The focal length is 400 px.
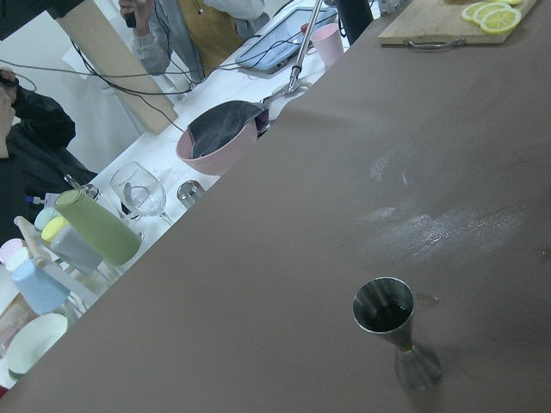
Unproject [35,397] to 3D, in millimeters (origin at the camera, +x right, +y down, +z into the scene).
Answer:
(-345, 272, 572)

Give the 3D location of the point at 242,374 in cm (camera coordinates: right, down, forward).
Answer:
(-3.8, 18.6, 44.9)

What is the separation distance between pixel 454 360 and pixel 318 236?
227 mm

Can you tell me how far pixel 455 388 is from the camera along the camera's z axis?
34.6 centimetres

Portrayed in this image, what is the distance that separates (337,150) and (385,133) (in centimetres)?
7.6

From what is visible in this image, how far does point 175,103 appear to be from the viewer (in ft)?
4.492

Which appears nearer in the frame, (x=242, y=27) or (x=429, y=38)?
(x=429, y=38)

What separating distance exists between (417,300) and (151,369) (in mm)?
339

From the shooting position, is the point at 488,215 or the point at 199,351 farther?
the point at 199,351

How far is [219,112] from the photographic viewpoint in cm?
94.6

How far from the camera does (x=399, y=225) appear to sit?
1.600 ft

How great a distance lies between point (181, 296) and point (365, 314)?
334mm

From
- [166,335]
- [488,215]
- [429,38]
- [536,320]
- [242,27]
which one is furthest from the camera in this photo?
[242,27]

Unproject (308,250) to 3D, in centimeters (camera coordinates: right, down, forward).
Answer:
(4.3, 5.5, 52.7)

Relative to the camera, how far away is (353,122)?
668mm

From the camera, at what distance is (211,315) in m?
0.529

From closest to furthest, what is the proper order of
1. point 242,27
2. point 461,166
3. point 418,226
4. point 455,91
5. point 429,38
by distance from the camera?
point 418,226 < point 461,166 < point 455,91 < point 429,38 < point 242,27

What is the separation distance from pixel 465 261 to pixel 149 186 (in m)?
0.540

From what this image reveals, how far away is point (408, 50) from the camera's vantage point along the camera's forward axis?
0.738 meters

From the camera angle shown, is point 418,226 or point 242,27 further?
point 242,27

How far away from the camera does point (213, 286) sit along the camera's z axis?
0.562 m

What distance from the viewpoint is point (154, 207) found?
2.459 ft

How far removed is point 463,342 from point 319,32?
0.877 m
